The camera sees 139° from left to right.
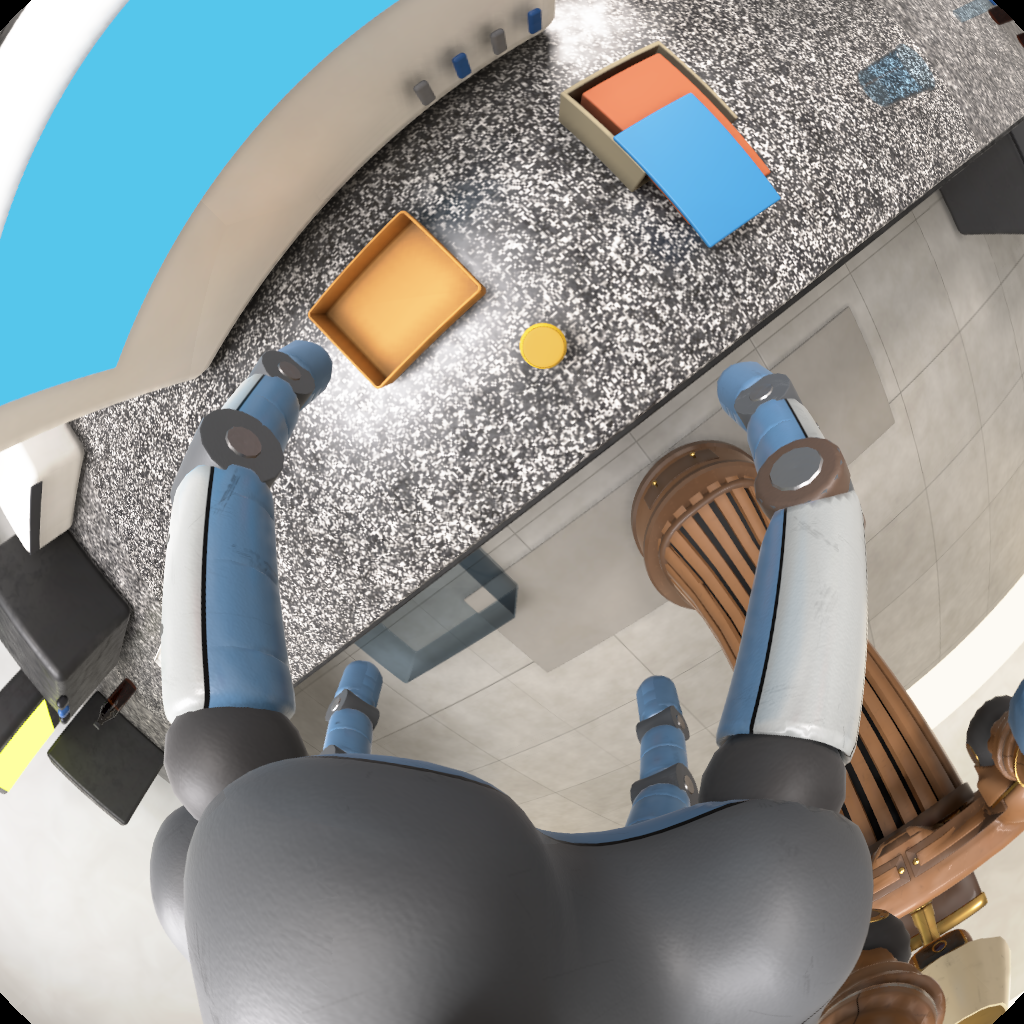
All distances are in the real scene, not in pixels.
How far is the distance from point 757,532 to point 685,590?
303 mm

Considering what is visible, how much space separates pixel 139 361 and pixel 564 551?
1553 millimetres

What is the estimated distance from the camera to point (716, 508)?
124.9cm

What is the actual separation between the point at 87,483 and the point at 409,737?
231.0cm

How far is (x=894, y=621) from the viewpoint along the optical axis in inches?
71.29

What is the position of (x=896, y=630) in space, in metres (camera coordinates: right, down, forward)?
(2.460, 0.758, 1.841)

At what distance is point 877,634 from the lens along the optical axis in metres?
1.86

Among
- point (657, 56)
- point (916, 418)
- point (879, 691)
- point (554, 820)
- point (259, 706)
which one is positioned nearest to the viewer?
point (259, 706)

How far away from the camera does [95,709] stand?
3.802 ft

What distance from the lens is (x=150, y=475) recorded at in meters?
0.69

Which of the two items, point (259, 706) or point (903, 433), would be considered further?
point (903, 433)

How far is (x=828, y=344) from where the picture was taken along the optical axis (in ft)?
4.11

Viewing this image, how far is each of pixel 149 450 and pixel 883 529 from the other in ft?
9.27

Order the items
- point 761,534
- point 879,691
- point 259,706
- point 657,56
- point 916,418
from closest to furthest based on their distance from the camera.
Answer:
point 259,706
point 657,56
point 879,691
point 761,534
point 916,418

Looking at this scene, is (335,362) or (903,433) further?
(903,433)

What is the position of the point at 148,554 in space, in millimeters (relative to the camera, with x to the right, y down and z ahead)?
(-921, 108, 792)

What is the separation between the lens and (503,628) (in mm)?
1911

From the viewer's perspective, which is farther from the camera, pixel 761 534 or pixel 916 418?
pixel 916 418

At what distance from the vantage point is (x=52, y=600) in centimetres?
65.0

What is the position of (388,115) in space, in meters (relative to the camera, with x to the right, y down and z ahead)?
(-0.157, -0.504, 0.353)

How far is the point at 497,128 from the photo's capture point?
1.385ft

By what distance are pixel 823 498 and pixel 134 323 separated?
600mm

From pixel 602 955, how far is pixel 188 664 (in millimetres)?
61
